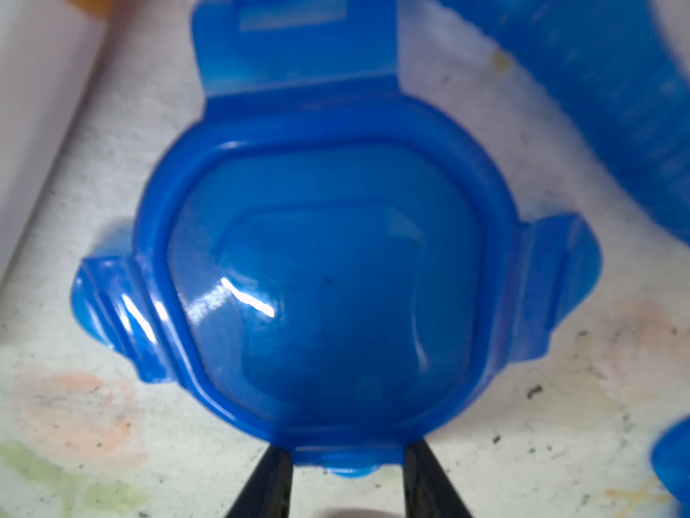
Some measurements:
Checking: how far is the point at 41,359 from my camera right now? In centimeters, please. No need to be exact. 9 cm.
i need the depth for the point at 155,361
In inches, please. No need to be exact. 3 in.
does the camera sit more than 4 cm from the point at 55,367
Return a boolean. True
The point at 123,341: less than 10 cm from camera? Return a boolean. True
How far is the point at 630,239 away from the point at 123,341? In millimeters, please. 131 mm.
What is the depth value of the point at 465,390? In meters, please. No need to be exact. 0.08 m.
